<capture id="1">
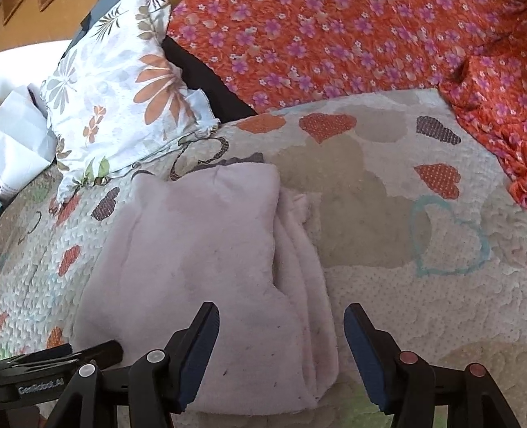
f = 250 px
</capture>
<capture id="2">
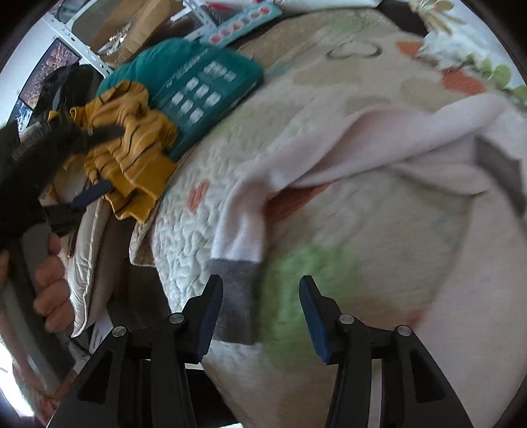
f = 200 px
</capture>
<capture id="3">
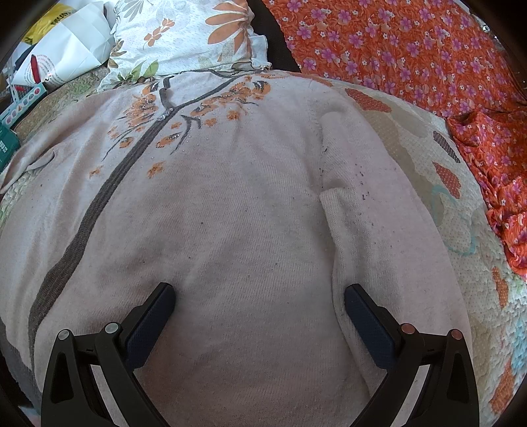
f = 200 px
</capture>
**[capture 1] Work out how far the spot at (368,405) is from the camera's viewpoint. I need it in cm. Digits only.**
11.4

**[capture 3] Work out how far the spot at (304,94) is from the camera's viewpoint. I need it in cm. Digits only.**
21.4

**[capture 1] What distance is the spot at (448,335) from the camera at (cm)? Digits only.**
13.0

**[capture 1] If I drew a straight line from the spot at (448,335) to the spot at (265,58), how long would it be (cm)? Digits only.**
50.3

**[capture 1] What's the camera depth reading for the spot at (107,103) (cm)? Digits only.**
39.6

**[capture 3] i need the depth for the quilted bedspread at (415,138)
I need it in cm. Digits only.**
21.8

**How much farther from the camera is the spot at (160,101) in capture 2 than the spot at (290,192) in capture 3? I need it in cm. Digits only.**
16.7

